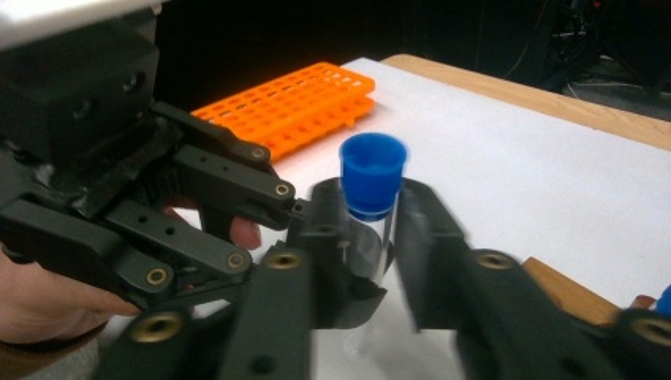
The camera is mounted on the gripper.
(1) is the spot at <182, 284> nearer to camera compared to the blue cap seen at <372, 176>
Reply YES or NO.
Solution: NO
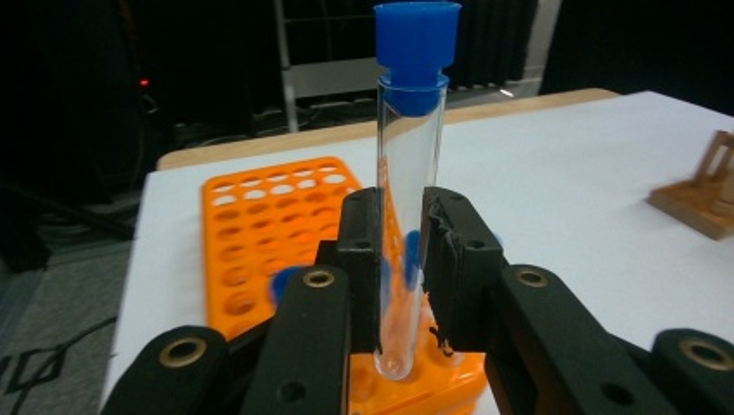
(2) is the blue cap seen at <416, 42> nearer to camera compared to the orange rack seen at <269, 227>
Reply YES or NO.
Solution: YES
